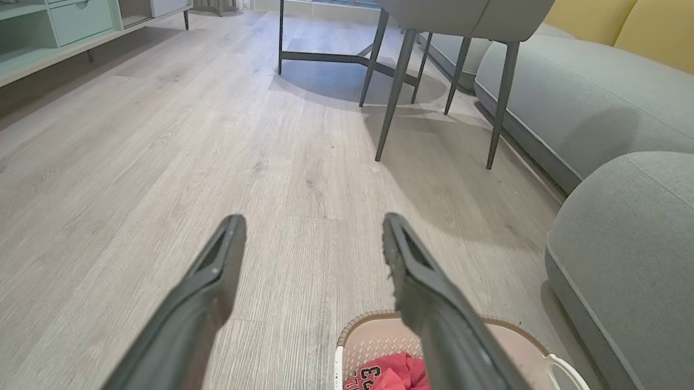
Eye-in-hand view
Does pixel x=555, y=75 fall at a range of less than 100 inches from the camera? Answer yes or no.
Yes.
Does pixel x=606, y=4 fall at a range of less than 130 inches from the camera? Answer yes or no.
Yes.
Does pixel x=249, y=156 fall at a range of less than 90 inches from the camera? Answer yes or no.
Yes.
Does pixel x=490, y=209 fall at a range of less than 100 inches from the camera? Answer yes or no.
Yes.
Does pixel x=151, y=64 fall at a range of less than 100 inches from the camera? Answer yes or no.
Yes.
